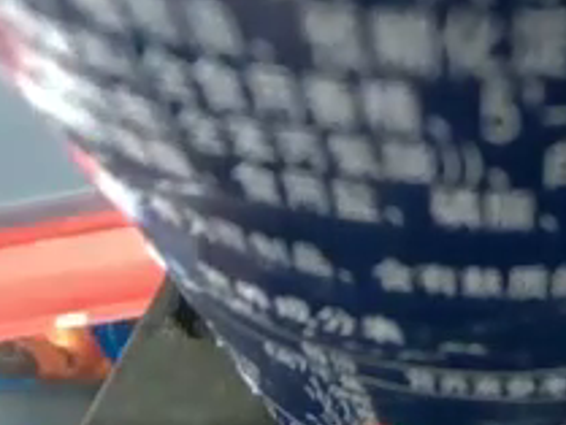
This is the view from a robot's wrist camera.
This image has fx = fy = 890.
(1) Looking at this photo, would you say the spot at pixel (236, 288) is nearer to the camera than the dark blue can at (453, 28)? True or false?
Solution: False
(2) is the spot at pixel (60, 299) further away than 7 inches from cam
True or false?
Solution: True
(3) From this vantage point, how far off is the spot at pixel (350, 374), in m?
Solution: 0.063 metres, roughly.
